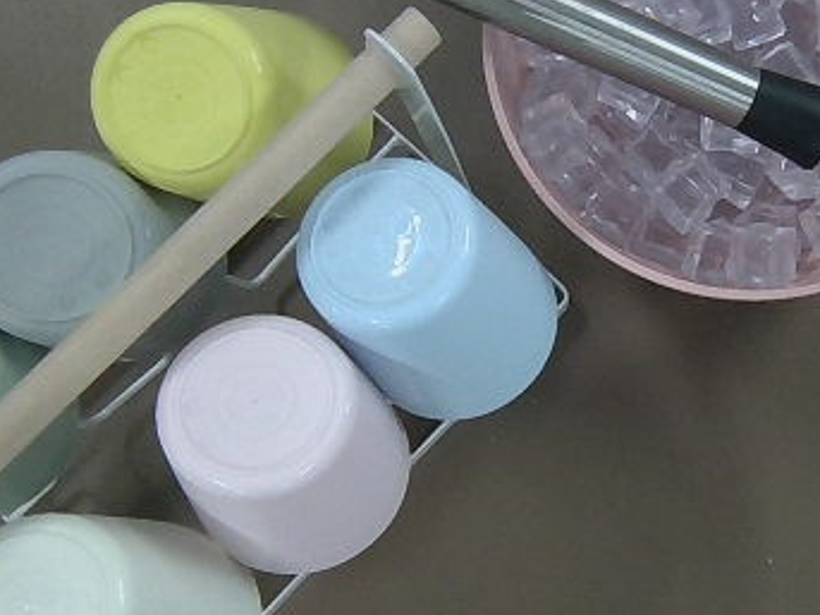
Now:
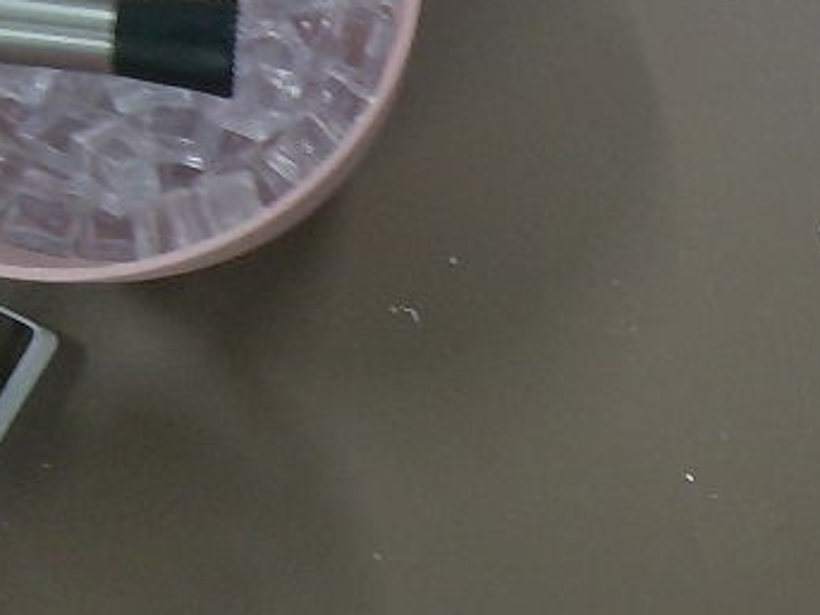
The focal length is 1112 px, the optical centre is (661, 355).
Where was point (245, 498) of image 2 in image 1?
[674, 478]
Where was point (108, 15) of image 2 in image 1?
[747, 81]
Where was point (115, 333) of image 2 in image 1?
[610, 311]
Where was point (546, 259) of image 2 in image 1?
out of view
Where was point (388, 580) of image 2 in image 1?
[769, 582]
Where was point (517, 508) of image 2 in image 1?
out of view
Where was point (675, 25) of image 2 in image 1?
out of view
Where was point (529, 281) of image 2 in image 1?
out of view
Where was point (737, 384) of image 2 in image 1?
out of view
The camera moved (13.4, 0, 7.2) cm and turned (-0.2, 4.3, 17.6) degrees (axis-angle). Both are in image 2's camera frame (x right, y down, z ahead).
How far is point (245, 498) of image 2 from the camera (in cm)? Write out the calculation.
Same point in image 1: (674, 478)
Lens distortion: small
With the camera's turn undone = (674, 478) rotated by (0.2, -4.3, -17.6) degrees = (628, 477)
Shift in x = 628 - 245 = 383 px
Pixels from centre = 628 - 661 = -33 px
Depth = (focal length * move right - pixels from centre * move ahead) / shift = (1112 * 13.4 - (-33) * 7.2) / 383 = (14900.8 - (-237.6)) / 383 = 15138.4 / 383 = 39.5 cm
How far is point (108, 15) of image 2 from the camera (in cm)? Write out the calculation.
Same point in image 1: (747, 81)
Lens distortion: small
With the camera's turn undone = (747, 81) rotated by (0.2, -4.3, -17.6) degrees = (577, 77)
Shift in x = 577 - 108 = 469 px
Pixels from centre = 577 - 661 = -84 px
Depth = (focal length * move right - pixels from centre * move ahead) / shift = (1112 * 13.4 - (-84) * 7.2) / 469 = (14900.8 - (-604.8)) / 469 = 15505.6 / 469 = 33.1 cm
